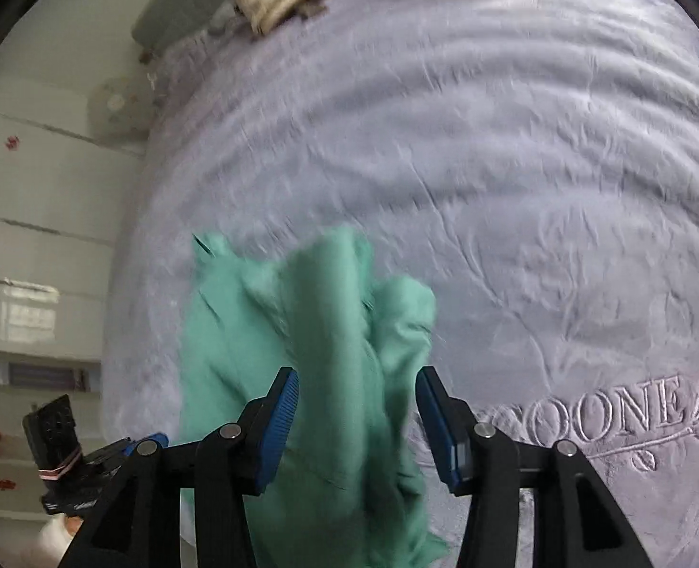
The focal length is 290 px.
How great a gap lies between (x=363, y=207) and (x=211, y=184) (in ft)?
1.003

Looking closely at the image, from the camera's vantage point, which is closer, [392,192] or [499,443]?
[499,443]

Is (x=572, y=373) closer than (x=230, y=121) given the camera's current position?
Yes

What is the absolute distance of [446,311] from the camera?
0.617 feet

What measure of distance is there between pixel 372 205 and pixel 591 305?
0.182 metres

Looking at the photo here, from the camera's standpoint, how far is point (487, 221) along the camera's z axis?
18.2 cm

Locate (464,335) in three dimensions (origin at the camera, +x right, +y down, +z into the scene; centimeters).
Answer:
(7.4, 3.3, 17.8)

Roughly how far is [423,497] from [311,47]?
1.889ft

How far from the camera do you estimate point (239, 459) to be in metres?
0.067

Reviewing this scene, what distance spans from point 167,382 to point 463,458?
507 millimetres

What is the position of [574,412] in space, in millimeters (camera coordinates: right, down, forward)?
(132, 73, 122)

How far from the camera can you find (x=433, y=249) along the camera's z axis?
201mm

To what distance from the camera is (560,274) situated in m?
0.148

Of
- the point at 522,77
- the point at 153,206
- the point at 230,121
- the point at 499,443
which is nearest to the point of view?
the point at 499,443

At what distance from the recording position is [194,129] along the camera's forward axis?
56.0 centimetres

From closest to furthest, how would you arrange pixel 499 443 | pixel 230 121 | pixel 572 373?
pixel 499 443 < pixel 572 373 < pixel 230 121

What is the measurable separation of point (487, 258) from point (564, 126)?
4.97 inches

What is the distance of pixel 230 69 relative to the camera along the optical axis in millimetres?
547

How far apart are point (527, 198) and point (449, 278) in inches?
3.15

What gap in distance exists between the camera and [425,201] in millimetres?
211

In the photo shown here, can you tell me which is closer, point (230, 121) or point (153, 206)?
point (230, 121)

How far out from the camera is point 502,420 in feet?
0.484

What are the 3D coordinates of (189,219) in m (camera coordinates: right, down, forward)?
(-0.272, -0.113, 0.441)
